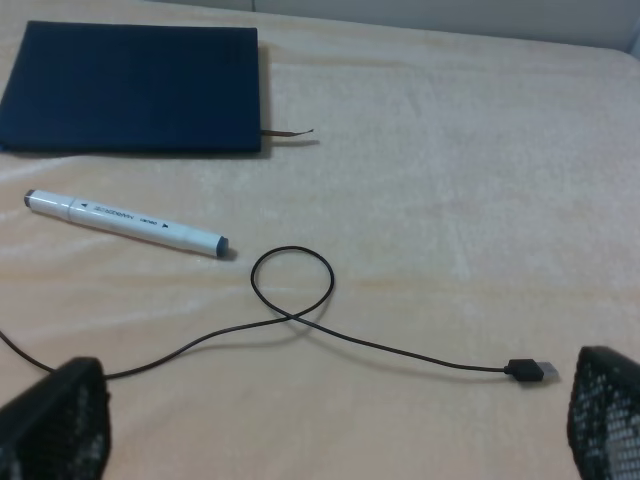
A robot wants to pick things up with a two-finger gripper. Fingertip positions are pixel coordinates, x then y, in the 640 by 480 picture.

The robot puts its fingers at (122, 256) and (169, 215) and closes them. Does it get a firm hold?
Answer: Yes

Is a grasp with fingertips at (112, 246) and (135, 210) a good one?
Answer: Yes

